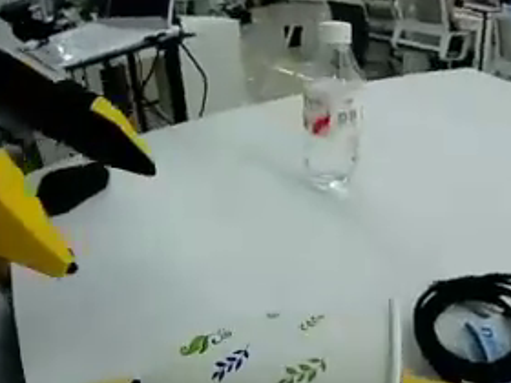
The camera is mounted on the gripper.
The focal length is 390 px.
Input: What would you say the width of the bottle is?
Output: That'd be about 0.055 m.
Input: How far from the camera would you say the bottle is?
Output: Roughly 0.357 m.
